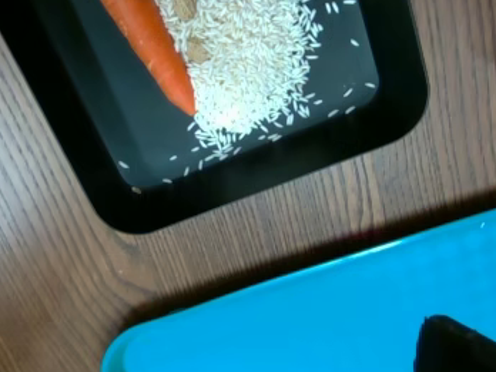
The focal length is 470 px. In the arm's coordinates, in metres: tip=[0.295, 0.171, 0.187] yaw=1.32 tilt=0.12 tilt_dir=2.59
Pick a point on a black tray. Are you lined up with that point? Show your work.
Black tray: at (116, 123)
Where the gripper would land: (187, 117)
Error right in the image ~ -0.042 m
Error up in the image ~ -0.004 m
Image right, in the arm's axes = (cos(yaw), sin(yaw)) = (cos(1.32), sin(1.32)) = (0.248, 0.969)
Image up, in the arm's axes = (-sin(yaw), cos(yaw)) = (-0.969, 0.248)
Move = error right * image right + error up * image up = -0.042 * (0.248, 0.969) + (-0.004) * (-0.969, 0.248) = (-0.007, -0.042) m
Goal = tip + move = (0.295, 0.171) + (-0.007, -0.042) = (0.288, 0.129) m
Length of the move = sqrt((-0.007)**2 + (-0.042)**2) = 0.043 m
Lined up (within 0.02 m)? 0.043 >= 0.02, so no
